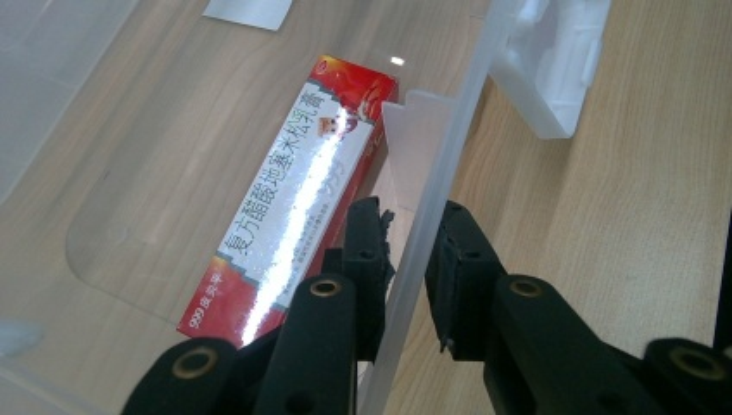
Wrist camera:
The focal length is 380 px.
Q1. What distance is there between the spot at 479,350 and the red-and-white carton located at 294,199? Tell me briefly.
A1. Looks like 10.9 cm.

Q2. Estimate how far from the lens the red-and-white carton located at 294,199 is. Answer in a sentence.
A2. It's 16.6 cm away.

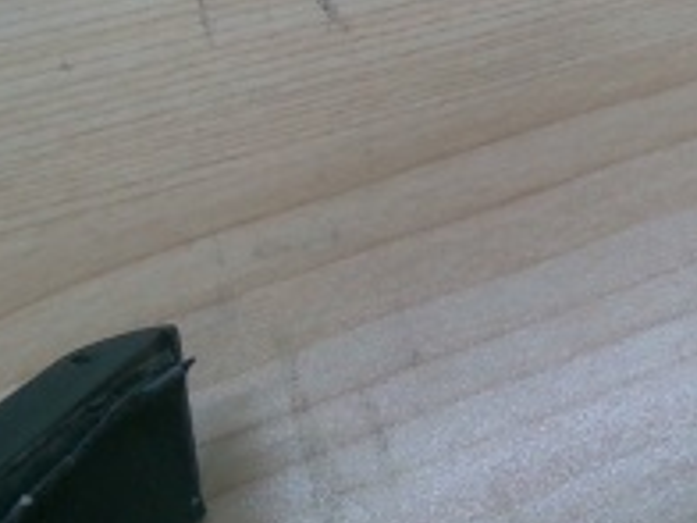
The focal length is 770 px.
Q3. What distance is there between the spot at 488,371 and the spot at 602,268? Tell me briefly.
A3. Looks like 2.3 cm.

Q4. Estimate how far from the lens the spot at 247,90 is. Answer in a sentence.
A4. It's 13.3 cm away.

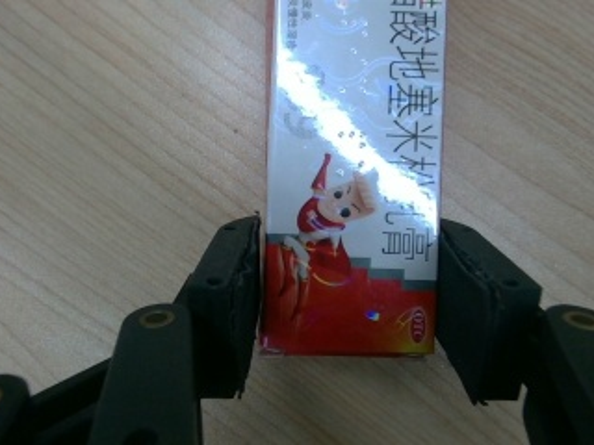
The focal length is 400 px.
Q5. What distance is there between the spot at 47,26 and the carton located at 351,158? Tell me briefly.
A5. Looks like 10.0 cm.

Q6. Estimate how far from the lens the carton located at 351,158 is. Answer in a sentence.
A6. It's 8.7 cm away.

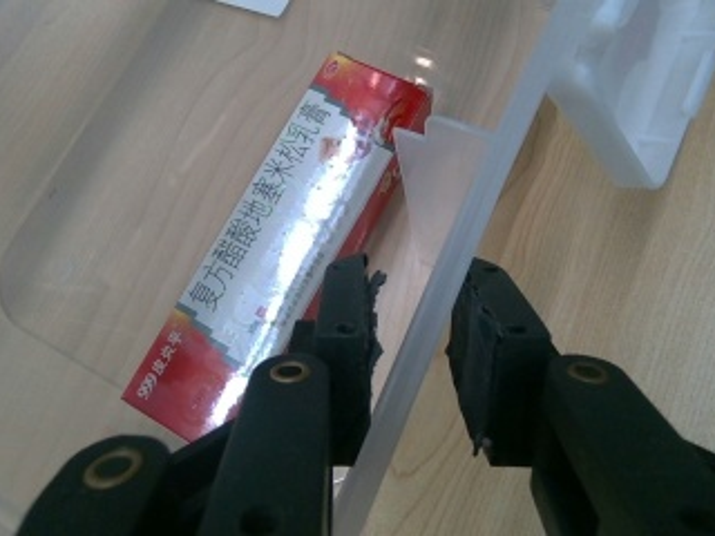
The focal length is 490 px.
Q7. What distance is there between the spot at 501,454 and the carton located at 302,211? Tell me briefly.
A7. Looks like 10.7 cm.

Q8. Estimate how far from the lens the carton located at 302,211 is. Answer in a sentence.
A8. It's 16.5 cm away.

